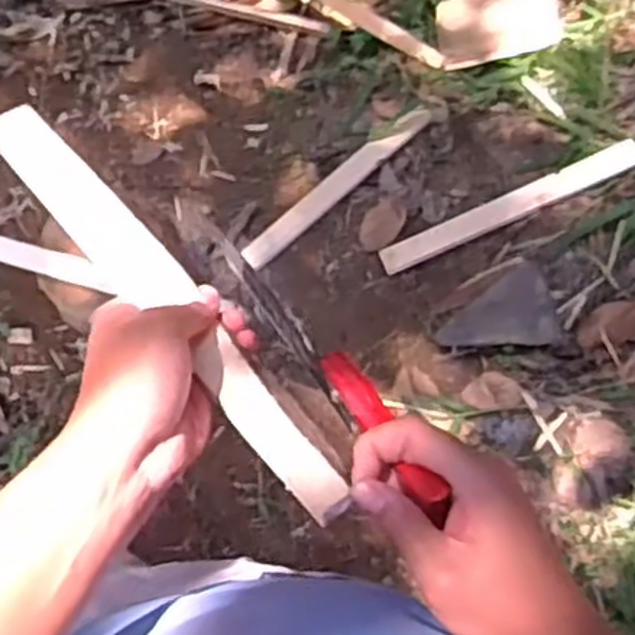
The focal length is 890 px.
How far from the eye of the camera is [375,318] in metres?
1.381

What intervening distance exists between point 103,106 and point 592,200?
2.556 ft

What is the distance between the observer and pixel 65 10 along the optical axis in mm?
1644

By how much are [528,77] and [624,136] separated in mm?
181

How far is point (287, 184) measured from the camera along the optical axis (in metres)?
1.417

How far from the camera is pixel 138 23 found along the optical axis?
165.0 cm

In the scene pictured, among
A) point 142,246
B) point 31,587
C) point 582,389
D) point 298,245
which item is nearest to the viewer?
point 31,587

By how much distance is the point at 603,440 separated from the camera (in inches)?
50.23

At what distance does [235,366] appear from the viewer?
1.682 feet

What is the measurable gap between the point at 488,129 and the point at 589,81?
16.0 centimetres

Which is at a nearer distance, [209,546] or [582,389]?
[582,389]

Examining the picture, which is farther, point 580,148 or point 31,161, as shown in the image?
point 580,148

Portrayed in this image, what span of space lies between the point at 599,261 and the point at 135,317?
953mm

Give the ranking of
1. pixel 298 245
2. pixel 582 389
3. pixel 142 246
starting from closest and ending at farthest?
pixel 142 246 < pixel 582 389 < pixel 298 245

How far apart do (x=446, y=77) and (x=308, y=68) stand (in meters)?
0.236

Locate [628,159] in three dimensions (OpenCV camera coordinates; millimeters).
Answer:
(441, -223, 1293)

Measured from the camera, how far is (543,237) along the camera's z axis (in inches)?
52.15

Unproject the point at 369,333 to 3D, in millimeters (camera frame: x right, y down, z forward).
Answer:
(80, 25, 1385)

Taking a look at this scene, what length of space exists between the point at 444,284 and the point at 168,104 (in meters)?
0.540

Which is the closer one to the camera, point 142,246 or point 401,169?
point 142,246

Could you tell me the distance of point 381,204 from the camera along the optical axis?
4.564 feet

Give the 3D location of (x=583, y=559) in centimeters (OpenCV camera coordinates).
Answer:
(38.7, 35.1, 129.3)

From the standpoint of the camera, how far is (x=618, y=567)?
1.265m
